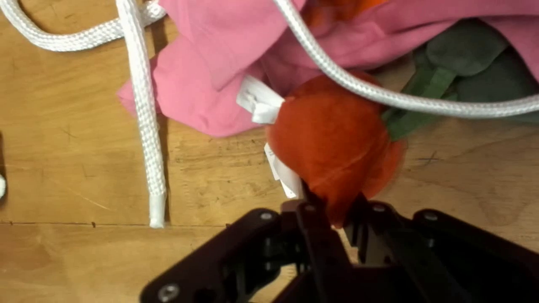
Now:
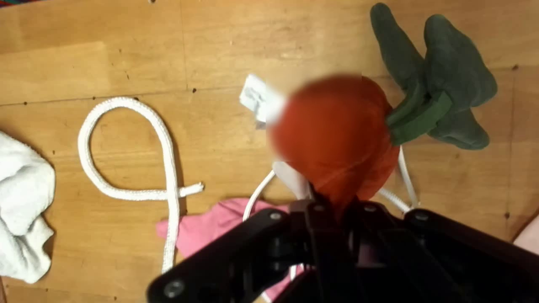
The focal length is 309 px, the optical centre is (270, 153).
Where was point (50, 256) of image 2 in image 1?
[4, 175]
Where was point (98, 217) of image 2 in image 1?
[46, 98]
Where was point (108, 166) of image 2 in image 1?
[41, 3]
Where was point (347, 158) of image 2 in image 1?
moved
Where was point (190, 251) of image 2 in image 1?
[184, 122]
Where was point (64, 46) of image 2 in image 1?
out of view
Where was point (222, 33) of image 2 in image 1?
out of view
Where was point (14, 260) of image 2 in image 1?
out of view
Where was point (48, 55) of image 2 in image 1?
out of view
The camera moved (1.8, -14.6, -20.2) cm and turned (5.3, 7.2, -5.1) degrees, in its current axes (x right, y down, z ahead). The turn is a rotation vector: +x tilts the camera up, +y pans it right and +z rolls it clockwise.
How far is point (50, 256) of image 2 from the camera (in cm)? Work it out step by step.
Same point in image 1: (4, 175)
Lens distortion: small
Corrected for the turn = (4, 175) rotated by (-5.3, -7.2, 5.1) degrees = (-77, 180)
Disparity in x = -77 - 50 = -127 px
Pixels from centre = -77 - 270 = -347 px
Depth = (focal length * move right - pixels from centre * move ahead) / disparity = (309 * 1.8 - (-347) * (-20.2)) / (-127) = (556.2 - 7009.4) / (-127) = -6453.2 / (-127) = 50.8 cm
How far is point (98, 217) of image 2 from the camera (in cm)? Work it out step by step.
Same point in image 1: (46, 98)
Lens distortion: small
Corrected for the turn = (46, 98) rotated by (-5.3, -7.2, 5.1) degrees = (-10, 100)
Disparity in y = 100 - 217 = -117 px
Pixels from centre = 100 - 153 = -53 px
Depth = (focal length * move down - pixels from centre * move ahead) / disparity = (309 * (-14.6) - (-53) * (-20.2)) / (-117) = (-4511.4 - 1070.6) / (-117) = -5582 / (-117) = 47.7 cm
